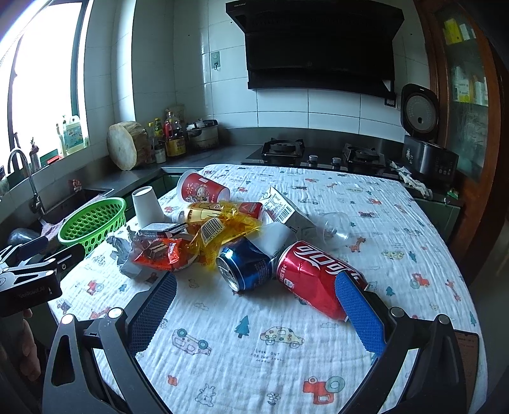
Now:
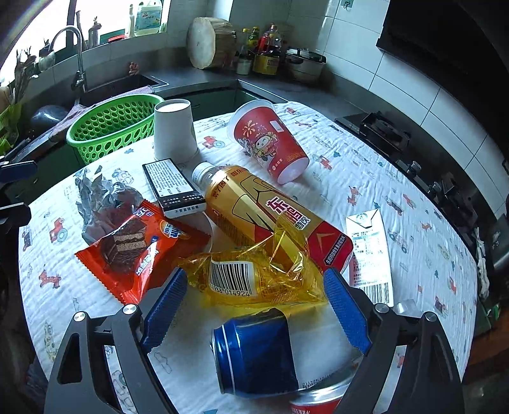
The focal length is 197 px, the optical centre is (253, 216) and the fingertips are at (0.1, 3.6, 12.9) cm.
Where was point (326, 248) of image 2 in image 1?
[248, 208]
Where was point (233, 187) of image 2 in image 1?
[196, 210]
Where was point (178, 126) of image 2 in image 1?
[151, 201]
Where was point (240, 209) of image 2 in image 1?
[204, 215]
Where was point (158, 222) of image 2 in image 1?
[167, 238]
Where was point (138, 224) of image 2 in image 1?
[158, 241]
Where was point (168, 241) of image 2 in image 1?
[178, 241]
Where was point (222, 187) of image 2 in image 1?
[191, 212]
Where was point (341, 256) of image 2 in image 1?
[257, 209]
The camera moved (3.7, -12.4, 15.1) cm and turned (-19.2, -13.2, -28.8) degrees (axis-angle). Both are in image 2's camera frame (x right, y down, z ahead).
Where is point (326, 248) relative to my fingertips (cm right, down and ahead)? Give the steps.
In image 1: (248, 208)
Lens distortion: small
Corrected for the turn = (248, 208) rotated by (19.2, 13.2, 28.8) degrees = (316, 150)
Shift in y = 150 - 248 = -98 px
Pixels from centre = 150 - 216 = -66 px
Depth = (focal length * move down - pixels from centre * move ahead) / shift = (197 * (-12.4) - (-66) * 15.1) / (-98) = (-2442.8 - (-996.6)) / (-98) = -1446.2 / (-98) = 14.8 cm
Right of the camera ~ 5.8 cm
Down from the camera ~ 2.5 cm
Offset = (right, down, depth) - fingertips = (5.8, 2.5, 14.8) - (0.1, 3.6, 12.9) = (5.7, -1.1, 1.9) cm
Between the fingers? no
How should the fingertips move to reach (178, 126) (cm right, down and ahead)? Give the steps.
In image 1: (151, 201)
Lens distortion: too large to triangulate
Depth by eye ~ 23.1 cm
Right of the camera ~ -10.1 cm
Down from the camera ~ -12.2 cm
Offset = (right, down, depth) - fingertips = (-10.1, -12.2, 23.1) - (0.1, 3.6, 12.9) = (-10.2, -15.8, 10.2) cm
Between the fingers? no
